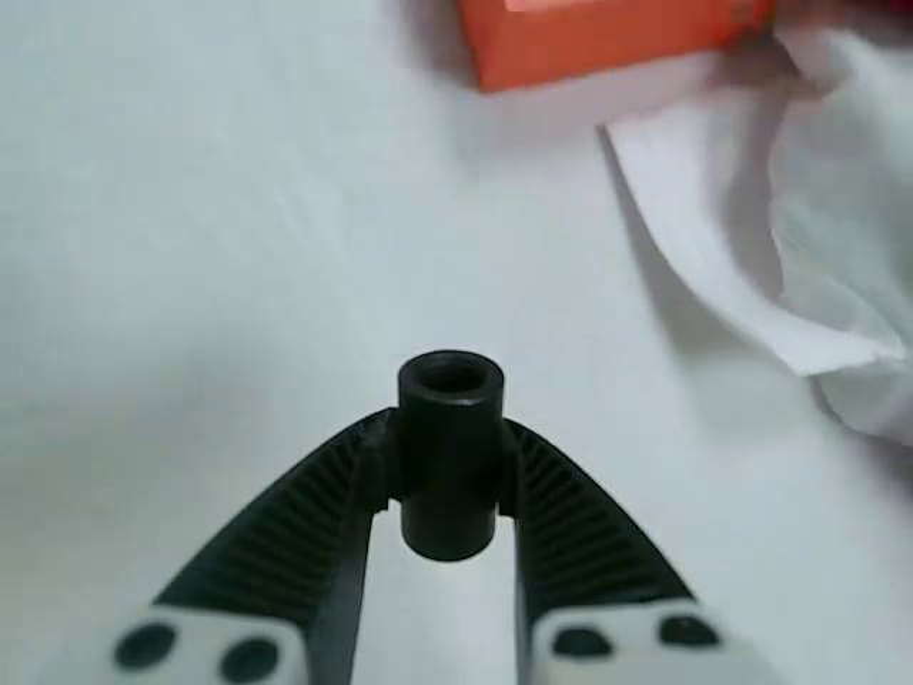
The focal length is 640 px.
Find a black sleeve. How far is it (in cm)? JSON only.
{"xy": [452, 460], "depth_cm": 12.3}
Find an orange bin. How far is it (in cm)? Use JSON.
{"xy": [614, 34], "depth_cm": 20.4}
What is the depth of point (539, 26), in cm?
18.8
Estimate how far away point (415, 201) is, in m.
0.222
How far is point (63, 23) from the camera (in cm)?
21.2
